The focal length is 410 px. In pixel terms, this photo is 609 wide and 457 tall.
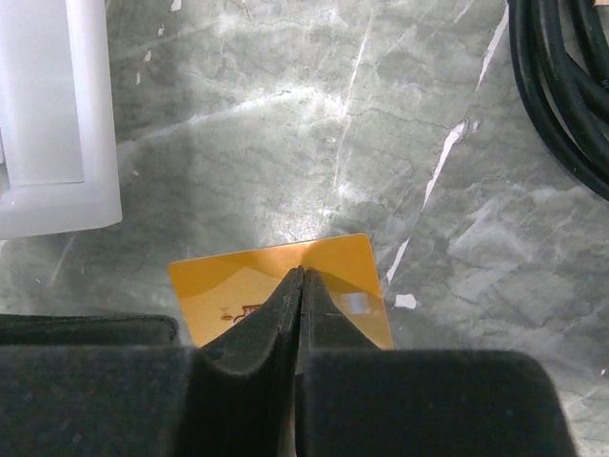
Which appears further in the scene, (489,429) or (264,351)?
(264,351)

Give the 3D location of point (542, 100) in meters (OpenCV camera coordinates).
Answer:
(0.063, -0.034, 0.106)

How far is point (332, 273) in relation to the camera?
5.93 inches

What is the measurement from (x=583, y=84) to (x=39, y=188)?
0.15 m

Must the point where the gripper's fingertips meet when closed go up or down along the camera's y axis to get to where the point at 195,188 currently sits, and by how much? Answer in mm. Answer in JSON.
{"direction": "up", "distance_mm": 33}

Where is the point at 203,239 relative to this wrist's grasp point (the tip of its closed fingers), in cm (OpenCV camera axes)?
(-4.0, -1.4, 1.4)

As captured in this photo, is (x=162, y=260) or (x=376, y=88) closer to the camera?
(x=376, y=88)

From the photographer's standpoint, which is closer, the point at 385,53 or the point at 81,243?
the point at 385,53

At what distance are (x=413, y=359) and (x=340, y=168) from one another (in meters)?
0.11

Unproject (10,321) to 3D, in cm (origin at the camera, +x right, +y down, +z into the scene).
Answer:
(-10.9, 3.5, 15.7)

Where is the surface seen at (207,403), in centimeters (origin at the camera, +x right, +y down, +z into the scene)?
(-0.9, 1.6, 3.8)

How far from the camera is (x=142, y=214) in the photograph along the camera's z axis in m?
0.17

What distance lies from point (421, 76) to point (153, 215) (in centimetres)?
11.3

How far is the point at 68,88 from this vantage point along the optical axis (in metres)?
0.12

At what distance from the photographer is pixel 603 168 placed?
0.334 feet

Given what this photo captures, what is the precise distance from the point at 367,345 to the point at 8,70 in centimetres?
11.7

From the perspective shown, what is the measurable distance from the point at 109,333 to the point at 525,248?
6.17 inches

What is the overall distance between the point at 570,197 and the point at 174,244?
141mm

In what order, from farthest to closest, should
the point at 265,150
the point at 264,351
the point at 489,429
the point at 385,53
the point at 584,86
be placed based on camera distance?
the point at 265,150
the point at 385,53
the point at 584,86
the point at 264,351
the point at 489,429

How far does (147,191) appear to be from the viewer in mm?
165

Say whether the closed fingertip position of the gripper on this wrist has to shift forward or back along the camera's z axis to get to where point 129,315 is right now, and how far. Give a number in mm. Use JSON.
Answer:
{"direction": "forward", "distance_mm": 39}

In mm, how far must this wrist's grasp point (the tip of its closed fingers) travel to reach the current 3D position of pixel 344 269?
15

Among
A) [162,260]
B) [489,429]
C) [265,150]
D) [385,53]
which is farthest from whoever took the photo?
[162,260]

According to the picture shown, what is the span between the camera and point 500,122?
11.9 cm

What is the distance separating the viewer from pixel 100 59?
0.12m

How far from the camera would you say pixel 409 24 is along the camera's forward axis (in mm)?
119

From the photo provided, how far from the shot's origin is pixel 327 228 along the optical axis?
146 millimetres
